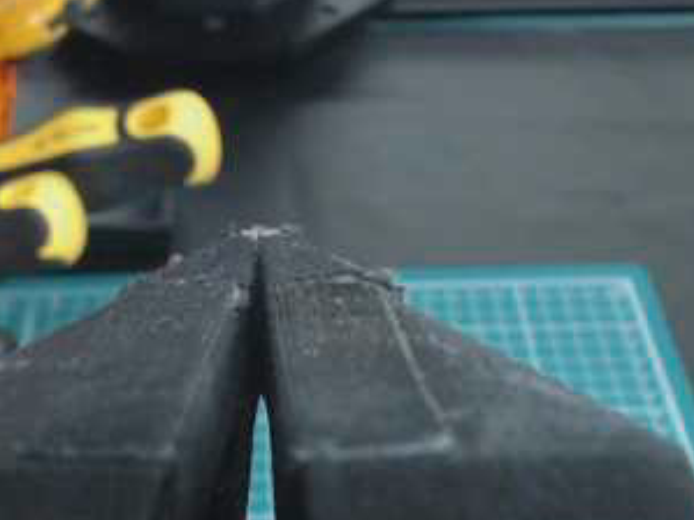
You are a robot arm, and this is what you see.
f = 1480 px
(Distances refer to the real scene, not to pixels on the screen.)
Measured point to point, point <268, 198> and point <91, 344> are 21.3 inches apart.
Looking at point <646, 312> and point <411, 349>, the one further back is point <646, 312>.
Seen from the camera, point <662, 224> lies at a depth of 25.5 inches.
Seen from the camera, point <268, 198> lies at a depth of 25.6 inches.
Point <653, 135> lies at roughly 27.6 inches from the camera.
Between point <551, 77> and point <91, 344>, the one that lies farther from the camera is point <551, 77>.
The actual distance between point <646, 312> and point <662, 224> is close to 2.5 inches.
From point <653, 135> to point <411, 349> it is 24.0 inches.
